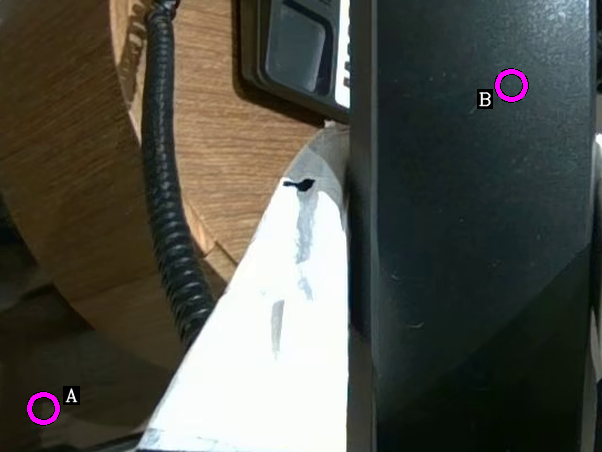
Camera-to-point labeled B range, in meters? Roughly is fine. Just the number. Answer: 0.09
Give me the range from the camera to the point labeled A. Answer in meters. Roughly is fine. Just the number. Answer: 0.97
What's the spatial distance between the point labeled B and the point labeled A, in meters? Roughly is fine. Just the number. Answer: 0.97
